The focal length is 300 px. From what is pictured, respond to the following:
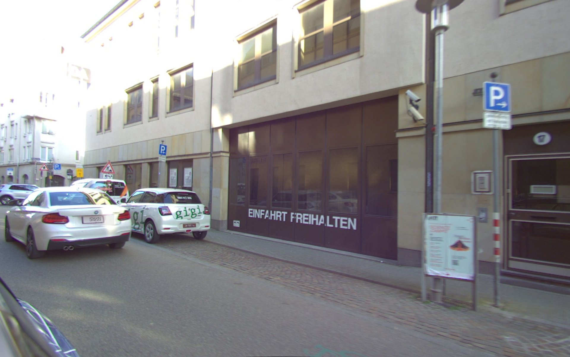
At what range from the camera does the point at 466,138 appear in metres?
6.08

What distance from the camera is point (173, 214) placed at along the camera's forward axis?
26.1ft

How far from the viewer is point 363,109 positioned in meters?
8.15

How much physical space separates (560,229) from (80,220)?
339 inches

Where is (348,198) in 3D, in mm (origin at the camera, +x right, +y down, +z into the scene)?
(1971, 596, 8571)

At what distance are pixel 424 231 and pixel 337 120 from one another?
3845 mm

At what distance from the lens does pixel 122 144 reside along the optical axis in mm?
17956

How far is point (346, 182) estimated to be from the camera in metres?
8.42

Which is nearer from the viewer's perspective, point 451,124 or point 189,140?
point 451,124

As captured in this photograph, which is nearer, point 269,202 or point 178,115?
point 269,202

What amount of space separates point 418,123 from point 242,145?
22.1ft

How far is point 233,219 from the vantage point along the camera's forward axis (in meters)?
11.9

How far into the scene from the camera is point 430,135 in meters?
6.70

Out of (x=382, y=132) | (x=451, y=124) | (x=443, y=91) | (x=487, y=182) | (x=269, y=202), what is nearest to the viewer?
(x=443, y=91)

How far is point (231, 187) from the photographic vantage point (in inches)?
477

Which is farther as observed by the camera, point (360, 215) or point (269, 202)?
point (269, 202)

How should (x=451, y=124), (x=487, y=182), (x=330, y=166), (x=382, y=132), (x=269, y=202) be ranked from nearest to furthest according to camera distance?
1. (x=487, y=182)
2. (x=451, y=124)
3. (x=382, y=132)
4. (x=330, y=166)
5. (x=269, y=202)

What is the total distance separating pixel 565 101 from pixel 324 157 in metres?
5.31

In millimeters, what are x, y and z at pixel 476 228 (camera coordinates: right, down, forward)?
(2647, 665, 4013)

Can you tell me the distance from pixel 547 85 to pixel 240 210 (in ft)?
30.6

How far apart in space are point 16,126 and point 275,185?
35.9 m

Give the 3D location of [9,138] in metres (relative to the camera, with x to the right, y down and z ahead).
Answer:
(-29.95, -4.16, 32.71)

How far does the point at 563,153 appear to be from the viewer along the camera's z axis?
517 centimetres
